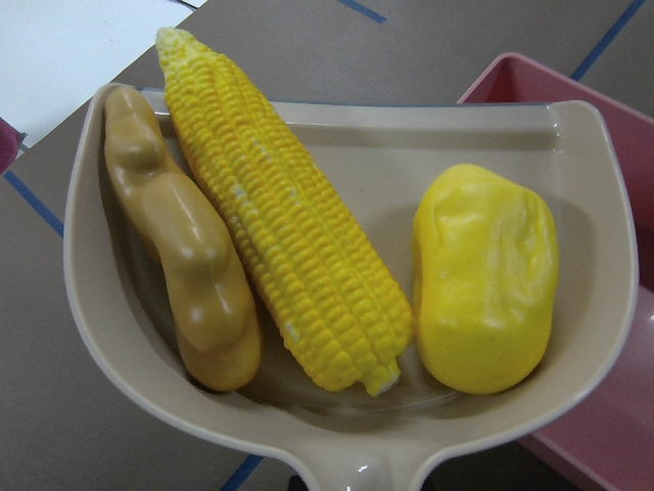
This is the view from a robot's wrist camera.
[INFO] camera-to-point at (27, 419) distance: 0.41 m
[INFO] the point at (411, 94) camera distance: 0.50 m
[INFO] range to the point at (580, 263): 0.20 m
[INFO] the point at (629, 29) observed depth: 0.50 m
